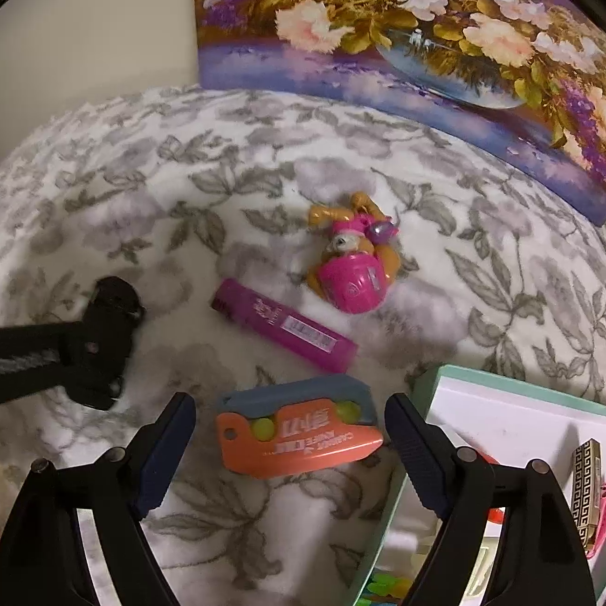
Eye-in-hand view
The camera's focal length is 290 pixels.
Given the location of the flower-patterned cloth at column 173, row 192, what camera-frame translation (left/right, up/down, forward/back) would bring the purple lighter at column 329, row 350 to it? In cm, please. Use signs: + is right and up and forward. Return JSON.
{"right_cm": -10.4, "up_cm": 10.8, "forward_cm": 5.0}
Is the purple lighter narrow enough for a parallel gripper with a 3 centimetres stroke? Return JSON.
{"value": true}
